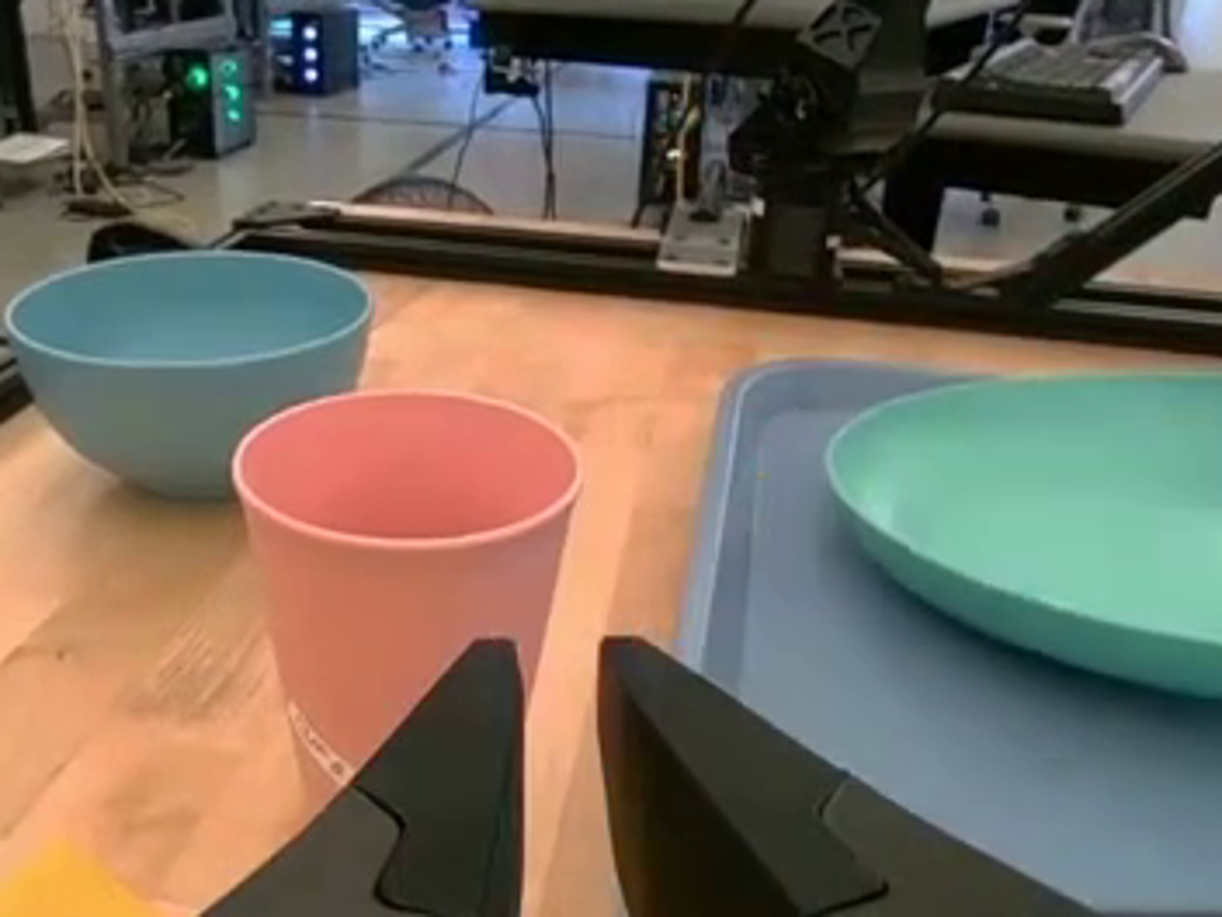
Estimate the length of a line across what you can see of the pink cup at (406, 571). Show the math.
Physical size ≈ 7.0 cm
Endpoints: (266, 607), (569, 531)
Size in the image = √((569 - 266)² + (607 - 531)²) = 312 px
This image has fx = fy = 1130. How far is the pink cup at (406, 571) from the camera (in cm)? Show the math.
Distance from the camera = focal length · physical size / size in the image = 1130 · 7.0 / 312 = 25.4 cm
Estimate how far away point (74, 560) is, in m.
0.418
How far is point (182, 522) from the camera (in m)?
0.445
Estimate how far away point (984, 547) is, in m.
0.451
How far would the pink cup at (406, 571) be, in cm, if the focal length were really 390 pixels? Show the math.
Distance from the camera = focal length · physical size / size in the image = 390 · 7.0 / 312 = 8.8 cm
